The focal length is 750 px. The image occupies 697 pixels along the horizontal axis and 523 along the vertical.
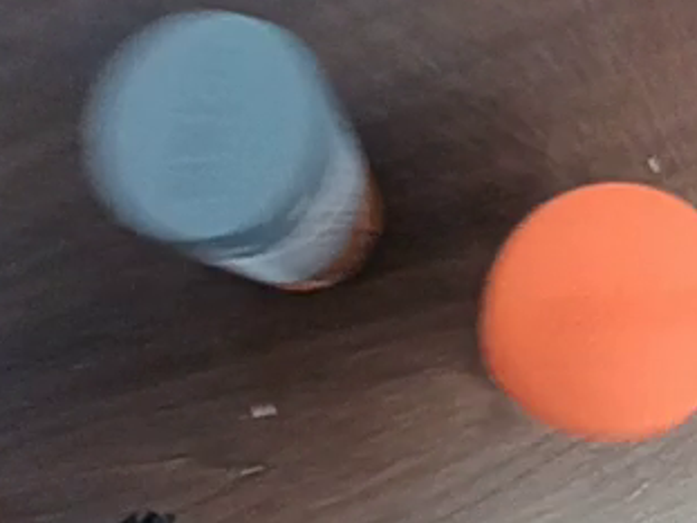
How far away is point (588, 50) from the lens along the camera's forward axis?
268 millimetres

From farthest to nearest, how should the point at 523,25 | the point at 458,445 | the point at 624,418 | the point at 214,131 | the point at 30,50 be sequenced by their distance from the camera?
the point at 30,50
the point at 523,25
the point at 458,445
the point at 214,131
the point at 624,418

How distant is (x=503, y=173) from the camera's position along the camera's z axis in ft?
0.872

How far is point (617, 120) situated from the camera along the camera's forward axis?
26.2 centimetres

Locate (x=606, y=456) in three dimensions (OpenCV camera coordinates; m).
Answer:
(0.086, 0.069, 0.244)

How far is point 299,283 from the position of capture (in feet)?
0.806

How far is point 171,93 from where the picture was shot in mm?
171

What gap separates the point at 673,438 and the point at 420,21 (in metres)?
0.182

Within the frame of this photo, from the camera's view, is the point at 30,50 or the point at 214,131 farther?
the point at 30,50

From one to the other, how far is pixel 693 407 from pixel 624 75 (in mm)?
161

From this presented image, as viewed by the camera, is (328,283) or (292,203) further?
(328,283)

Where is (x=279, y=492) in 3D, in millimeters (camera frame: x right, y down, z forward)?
(-26, 81, 260)

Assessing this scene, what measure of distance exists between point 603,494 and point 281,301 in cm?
13.2

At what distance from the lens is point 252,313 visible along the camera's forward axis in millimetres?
272

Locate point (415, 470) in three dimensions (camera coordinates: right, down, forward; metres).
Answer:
(0.022, 0.072, 0.254)

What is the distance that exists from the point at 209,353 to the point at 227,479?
4.6cm

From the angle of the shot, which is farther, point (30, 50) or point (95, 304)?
point (30, 50)

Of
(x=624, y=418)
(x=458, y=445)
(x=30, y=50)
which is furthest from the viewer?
(x=30, y=50)

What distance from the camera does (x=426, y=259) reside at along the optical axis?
0.265 meters

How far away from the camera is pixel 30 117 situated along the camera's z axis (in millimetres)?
302

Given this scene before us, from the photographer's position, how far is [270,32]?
0.557 ft

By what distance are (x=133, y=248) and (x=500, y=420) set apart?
5.90 inches

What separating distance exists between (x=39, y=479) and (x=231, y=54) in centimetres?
19.5
